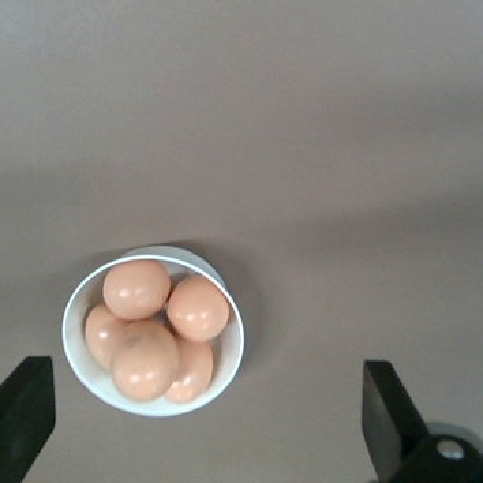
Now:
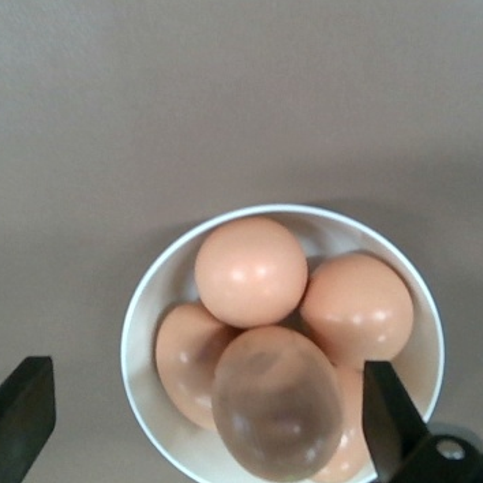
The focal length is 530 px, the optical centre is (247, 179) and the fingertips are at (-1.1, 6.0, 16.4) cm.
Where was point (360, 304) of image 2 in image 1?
[193, 309]
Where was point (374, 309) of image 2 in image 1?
[201, 311]
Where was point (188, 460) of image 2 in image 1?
[104, 390]
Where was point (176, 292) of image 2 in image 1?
[96, 298]
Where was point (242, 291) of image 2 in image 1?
[126, 302]
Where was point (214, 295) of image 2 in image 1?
[112, 303]
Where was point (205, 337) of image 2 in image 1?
[113, 323]
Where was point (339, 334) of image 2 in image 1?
[181, 325]
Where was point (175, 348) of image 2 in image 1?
[96, 329]
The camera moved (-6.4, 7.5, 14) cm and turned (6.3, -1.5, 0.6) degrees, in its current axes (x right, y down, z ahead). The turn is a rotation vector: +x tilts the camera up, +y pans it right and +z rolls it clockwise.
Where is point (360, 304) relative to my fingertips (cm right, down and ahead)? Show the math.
In image 1: (193, 309)
Lens distortion: small
With the camera's turn undone = (193, 309) rotated by (-6.3, 1.5, -0.6) degrees = (207, 373)
Shift in x = 207 - 360 = -153 px
Pixels from centre = 207 - 247 = -40 px
Depth = (focal length × move right - pixels from centre × move ahead) / shift = (530 × (-6.4) - (-40) × 14) / (-153) = (-3392 - (-560)) / (-153) = -2832 / (-153) = 18.5 cm
Right of the camera = (x - centre x) × depth / focal length = (360 - 247) × 18.5 / 530 = 3.9 cm
Down from the camera = (y - centre y) × depth / focal length = (304 - 179) × 18.5 / 530 = 4.4 cm
Offset = (right, down, depth) - fingertips = (3.9, 4.4, 18.5) - (-1.1, 6.0, 16.4) = (5.0, -1.6, 2.1) cm
Is that point where the fingertips would close? no
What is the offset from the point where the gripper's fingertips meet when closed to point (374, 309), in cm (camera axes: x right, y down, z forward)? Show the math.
In image 1: (201, 311)
Lens distortion: small
With the camera's turn undone = (201, 311) rotated by (-6.3, 1.5, -0.6) degrees = (215, 375)
Shift in x = 215 - 374 = -159 px
Pixels from centre = 215 - 247 = -32 px
Depth = (focal length × move right - pixels from centre × move ahead) / shift = (530 × (-6.4) - (-32) × 14) / (-159) = (-3392 - (-448)) / (-159) = -2944 / (-159) = 18.5 cm
Right of the camera = (x - centre x) × depth / focal length = (374 - 247) × 18.5 / 530 = 4.4 cm
Down from the camera = (y - centre y) × depth / focal length = (309 - 179) × 18.5 / 530 = 4.5 cm
Offset = (right, down, depth) - fingertips = (4.4, 4.5, 18.5) - (-1.1, 6.0, 16.4) = (5.5, -1.5, 2.1) cm
Is that point where the fingertips would close? no
